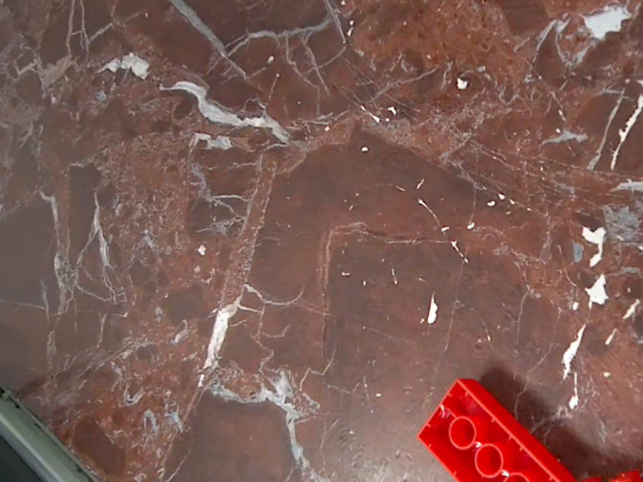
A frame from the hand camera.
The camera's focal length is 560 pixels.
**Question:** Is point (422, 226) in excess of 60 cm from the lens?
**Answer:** Nope

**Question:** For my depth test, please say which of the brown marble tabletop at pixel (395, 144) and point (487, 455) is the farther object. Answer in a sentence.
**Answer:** Out of the brown marble tabletop at pixel (395, 144) and point (487, 455), the one further from the camera is the brown marble tabletop at pixel (395, 144).

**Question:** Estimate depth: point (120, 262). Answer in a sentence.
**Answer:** The photo places point (120, 262) at a depth of 42.9 cm.

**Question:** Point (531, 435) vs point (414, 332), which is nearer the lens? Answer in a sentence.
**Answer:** Of the two, point (531, 435) and point (414, 332), the one nearest the camera is point (531, 435).

